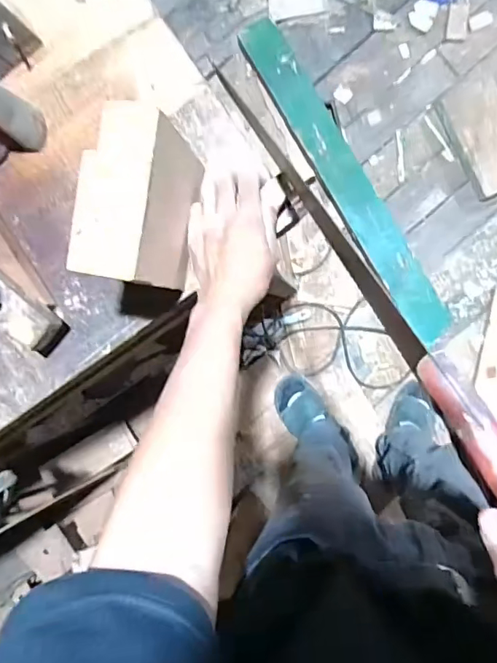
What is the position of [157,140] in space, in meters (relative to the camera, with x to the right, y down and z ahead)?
(-0.067, -0.141, 0.369)

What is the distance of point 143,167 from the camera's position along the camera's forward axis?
0.37 m

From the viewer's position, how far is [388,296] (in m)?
1.37

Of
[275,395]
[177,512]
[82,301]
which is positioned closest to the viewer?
[177,512]

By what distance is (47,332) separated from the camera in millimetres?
513

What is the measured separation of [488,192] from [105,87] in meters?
1.14

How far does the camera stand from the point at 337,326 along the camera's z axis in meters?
1.42

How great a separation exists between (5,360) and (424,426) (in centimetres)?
110.5

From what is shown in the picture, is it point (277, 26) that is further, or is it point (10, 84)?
point (277, 26)

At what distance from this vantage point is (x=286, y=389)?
4.406 feet

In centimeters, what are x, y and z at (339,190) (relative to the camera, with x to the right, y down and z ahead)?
(25.0, -38.5, 136.5)

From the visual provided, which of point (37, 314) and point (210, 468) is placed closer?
point (210, 468)

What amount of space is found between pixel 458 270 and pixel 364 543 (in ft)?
3.68

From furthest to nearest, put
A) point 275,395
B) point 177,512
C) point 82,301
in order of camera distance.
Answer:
point 275,395
point 82,301
point 177,512

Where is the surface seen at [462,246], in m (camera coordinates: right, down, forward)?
(0.597, -0.237, 1.394)

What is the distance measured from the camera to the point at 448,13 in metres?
1.39

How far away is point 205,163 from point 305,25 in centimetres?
117.4

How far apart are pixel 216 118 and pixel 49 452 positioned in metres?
1.29

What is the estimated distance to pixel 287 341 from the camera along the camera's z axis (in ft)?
4.67

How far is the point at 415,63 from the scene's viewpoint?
4.611 ft

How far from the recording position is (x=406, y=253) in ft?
4.42

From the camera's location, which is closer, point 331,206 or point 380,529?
point 380,529

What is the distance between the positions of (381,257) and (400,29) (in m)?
0.65
